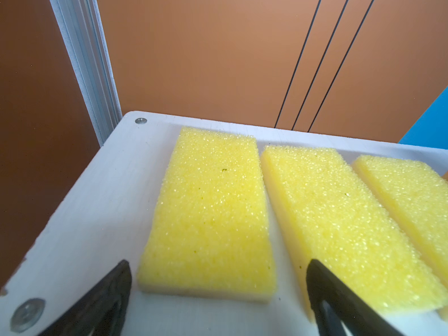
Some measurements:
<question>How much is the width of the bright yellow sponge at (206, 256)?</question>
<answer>6.7 centimetres.</answer>
